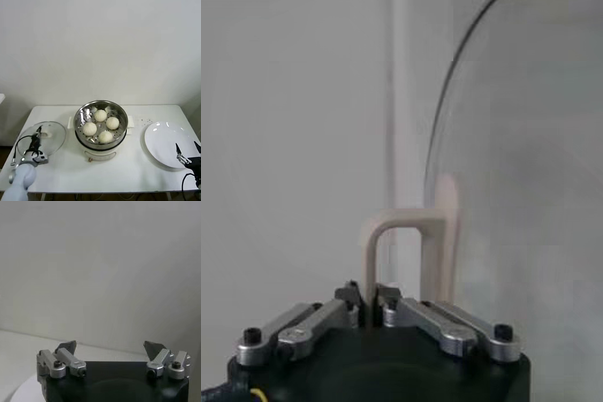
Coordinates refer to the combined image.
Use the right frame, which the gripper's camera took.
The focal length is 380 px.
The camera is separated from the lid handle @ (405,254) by 48.6 cm.
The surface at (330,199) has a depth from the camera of 50.2 cm.
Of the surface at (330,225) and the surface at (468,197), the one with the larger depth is the surface at (330,225).
